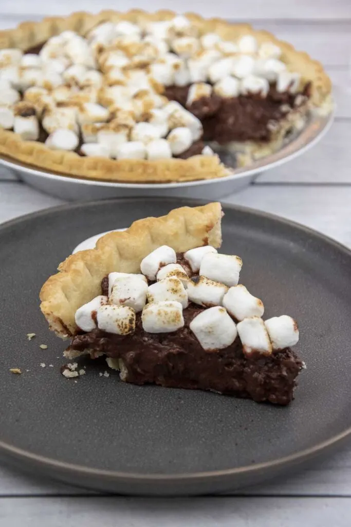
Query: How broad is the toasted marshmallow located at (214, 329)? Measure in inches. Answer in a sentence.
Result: The true width of the toasted marshmallow located at (214, 329) is 0.6 in.
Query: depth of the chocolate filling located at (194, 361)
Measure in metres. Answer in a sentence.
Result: From the lens, the chocolate filling located at (194, 361) is about 0.411 m away.
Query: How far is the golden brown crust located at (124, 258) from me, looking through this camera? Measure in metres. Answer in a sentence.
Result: The golden brown crust located at (124, 258) lies at roughly 0.450 m from the camera.
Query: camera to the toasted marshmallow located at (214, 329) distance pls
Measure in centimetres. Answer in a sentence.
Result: The toasted marshmallow located at (214, 329) lies at roughly 40.2 cm from the camera.
